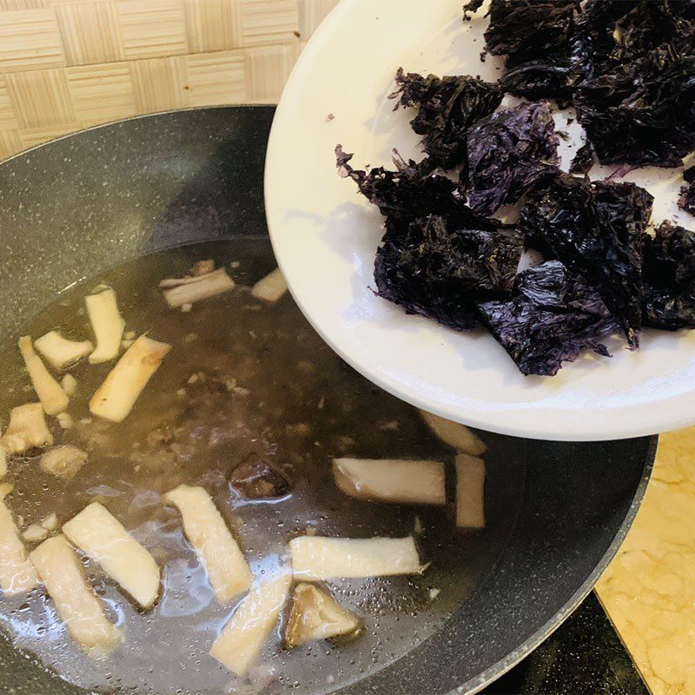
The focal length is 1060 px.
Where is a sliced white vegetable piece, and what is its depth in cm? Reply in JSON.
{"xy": [354, 557], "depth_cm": 40.0}
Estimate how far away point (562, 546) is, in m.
0.395
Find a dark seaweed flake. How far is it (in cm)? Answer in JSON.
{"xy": [595, 238], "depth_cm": 36.0}
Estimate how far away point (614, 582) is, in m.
0.408
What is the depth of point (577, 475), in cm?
41.4
